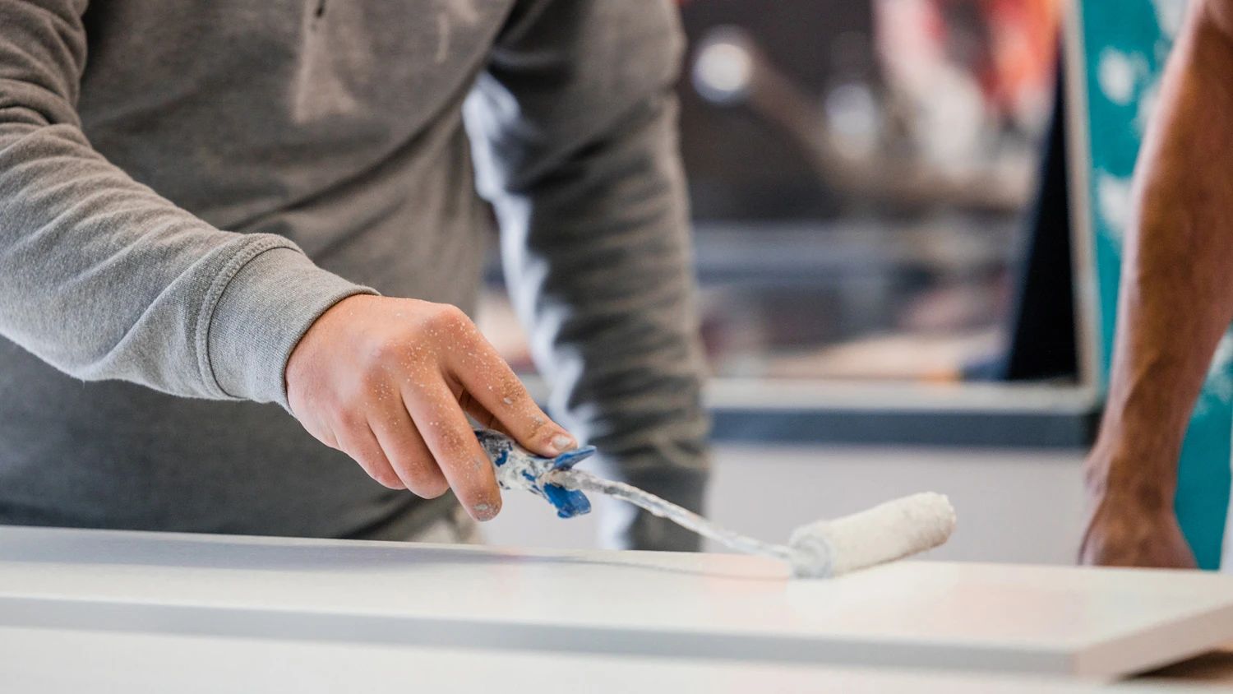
### How long would the ribbed cuff seen at (268, 321) be if I held it up to a ruler? A rough figure will do. Write numbers in words.
nine centimetres

### So how far away from us is the paint roller in this picture? A rough figure will do. Write numbers in words.
one hundred three centimetres

